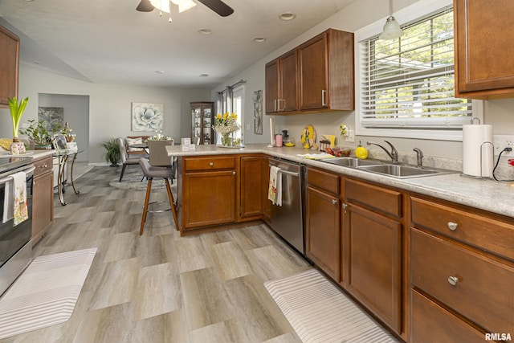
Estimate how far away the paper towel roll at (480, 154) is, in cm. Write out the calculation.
Opposite edges: (478, 123), (478, 177)
Actual size ≈ 28.5 cm
Apparent size = 177 − 123 = 54 px
Focal length ≈ 270 px
Distance = focal length × actual size ÷ apparent size = 270 × 28.5 ÷ 54 = 142.5 cm
